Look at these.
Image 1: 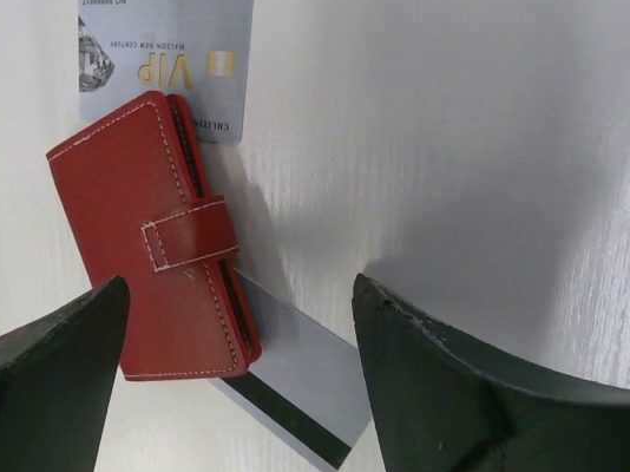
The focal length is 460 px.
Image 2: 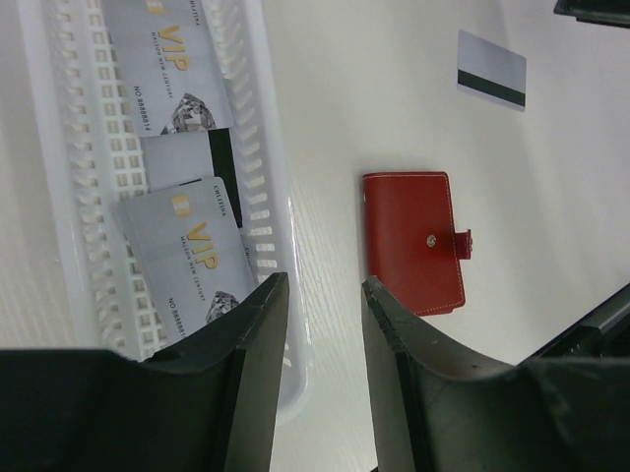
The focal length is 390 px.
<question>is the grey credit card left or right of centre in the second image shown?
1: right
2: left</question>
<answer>2</answer>
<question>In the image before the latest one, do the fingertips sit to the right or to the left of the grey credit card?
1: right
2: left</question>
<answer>1</answer>
